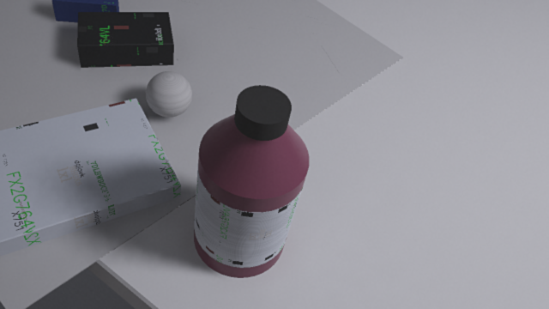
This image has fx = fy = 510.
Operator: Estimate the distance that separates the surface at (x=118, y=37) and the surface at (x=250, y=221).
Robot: 24.9 cm
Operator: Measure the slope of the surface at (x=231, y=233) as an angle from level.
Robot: 90 degrees
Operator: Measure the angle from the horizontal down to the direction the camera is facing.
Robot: 48 degrees
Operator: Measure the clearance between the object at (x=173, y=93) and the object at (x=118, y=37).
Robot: 4.0 cm
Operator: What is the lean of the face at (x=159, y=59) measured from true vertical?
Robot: 0 degrees
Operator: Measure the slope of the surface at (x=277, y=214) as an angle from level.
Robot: 90 degrees
